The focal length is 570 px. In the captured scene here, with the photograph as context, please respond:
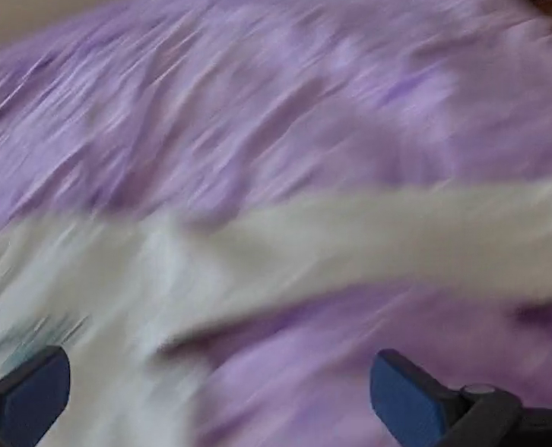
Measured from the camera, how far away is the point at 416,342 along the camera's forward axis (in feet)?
0.965

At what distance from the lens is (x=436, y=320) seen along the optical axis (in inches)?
12.16

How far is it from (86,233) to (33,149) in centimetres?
25.7

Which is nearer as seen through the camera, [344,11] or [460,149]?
[460,149]

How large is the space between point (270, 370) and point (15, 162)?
22.47 inches

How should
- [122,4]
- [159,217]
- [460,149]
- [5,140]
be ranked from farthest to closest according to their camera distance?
1. [122,4]
2. [5,140]
3. [159,217]
4. [460,149]

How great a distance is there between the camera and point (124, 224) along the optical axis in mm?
562

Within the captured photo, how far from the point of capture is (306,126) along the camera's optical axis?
59.9 centimetres

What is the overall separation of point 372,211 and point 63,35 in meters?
1.001

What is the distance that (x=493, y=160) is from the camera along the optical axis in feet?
1.497

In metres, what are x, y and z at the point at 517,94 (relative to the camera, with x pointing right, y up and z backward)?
(0.245, 0.128, -0.526)

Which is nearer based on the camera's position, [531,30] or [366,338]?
[366,338]

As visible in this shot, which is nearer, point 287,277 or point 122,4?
point 287,277

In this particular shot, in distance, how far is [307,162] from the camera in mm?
535

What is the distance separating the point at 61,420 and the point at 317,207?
0.827 ft

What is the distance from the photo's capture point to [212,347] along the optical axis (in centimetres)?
38.1

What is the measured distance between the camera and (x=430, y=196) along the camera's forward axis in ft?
1.396

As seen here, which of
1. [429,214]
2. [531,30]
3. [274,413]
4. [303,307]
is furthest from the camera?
[531,30]

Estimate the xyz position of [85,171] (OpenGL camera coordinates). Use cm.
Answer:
(-22.3, 6.2, -64.2)

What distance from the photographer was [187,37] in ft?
3.167

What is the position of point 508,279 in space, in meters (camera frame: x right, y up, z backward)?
(0.155, -0.037, -0.355)

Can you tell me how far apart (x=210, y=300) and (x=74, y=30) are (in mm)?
1009

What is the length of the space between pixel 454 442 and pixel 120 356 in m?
0.379
